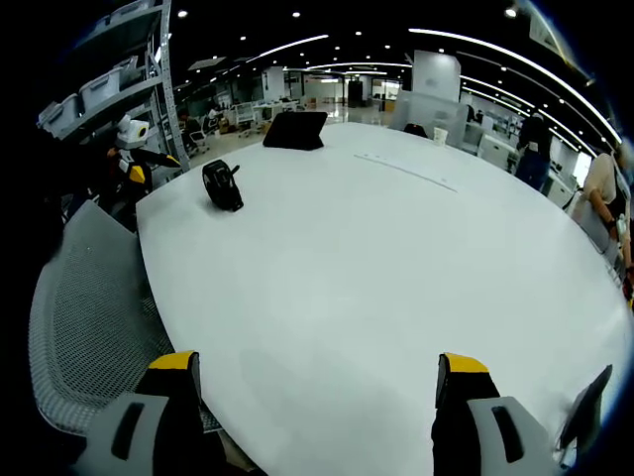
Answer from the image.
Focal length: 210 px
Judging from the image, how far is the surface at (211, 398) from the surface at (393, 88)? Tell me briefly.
Just about 633.2 centimetres.
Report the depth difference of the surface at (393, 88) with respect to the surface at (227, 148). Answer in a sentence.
It's 100.6 centimetres farther away.
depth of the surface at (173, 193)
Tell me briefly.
Maybe 45.4 centimetres.
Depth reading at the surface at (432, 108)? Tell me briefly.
85.1 centimetres, roughly.
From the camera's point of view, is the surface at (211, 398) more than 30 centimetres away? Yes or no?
No
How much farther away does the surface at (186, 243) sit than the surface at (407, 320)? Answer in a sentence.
That's about 10.2 centimetres.
